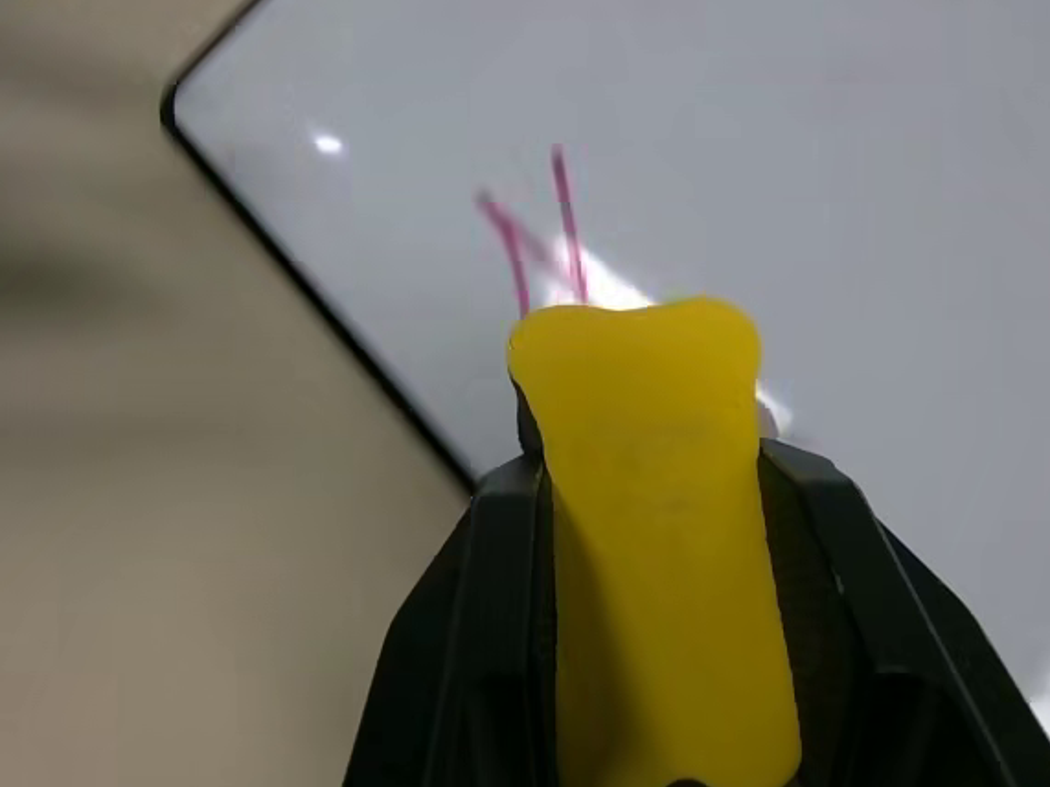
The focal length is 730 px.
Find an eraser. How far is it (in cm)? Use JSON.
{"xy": [657, 519], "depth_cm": 9.0}
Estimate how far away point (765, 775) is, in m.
0.077
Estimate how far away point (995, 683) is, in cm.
6.2
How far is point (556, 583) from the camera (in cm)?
8.7
